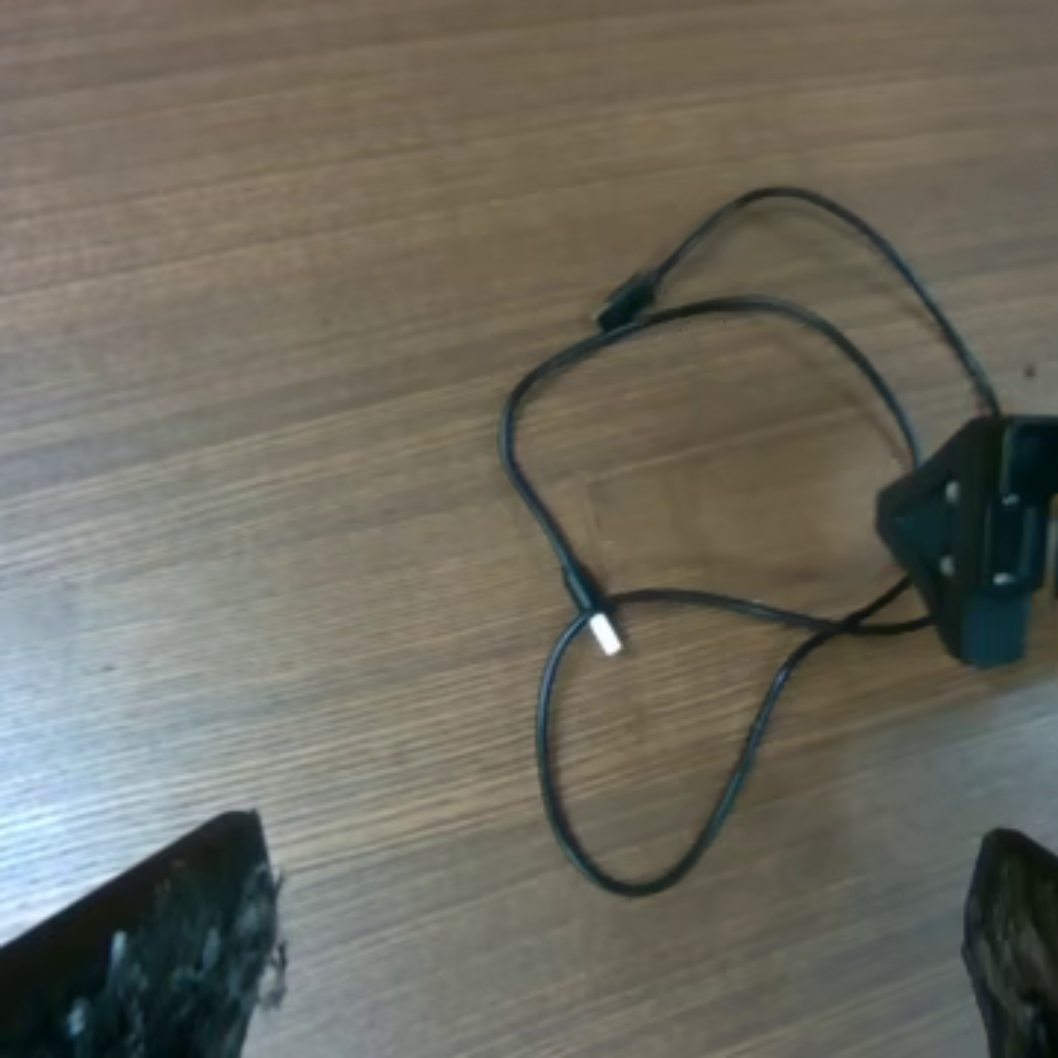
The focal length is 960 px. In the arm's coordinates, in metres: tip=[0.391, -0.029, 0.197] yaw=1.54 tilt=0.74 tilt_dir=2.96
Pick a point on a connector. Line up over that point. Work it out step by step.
Connector: pixel (636, 295)
Going straight down, the gripper lands at: (533, 823)
Offset right in the picture ≈ 0.029 m
Offset up in the picture ≈ 0.182 m
Picture right, in the arm's axes = (cos(yaw), sin(yaw)) = (cos(1.54), sin(1.54)) = (0.031, 1.000)
Picture up, in the arm's axes = (-sin(yaw), cos(yaw)) = (-1.000, 0.031)
Move = offset right × picture right + offset up × picture up = 0.029 × (0.031, 1.000) + 0.182 × (-1.000, 0.031) = (-0.181, 0.035) m
Target = tip + move = (0.391, -0.029) + (-0.181, 0.035) = (0.210, 0.006) m
Length of the move = √((-0.181)² + 0.035²) = 0.184 m
Lined up to begin with (within 0.02 m)? 0.184 ≥ 0.02, so no
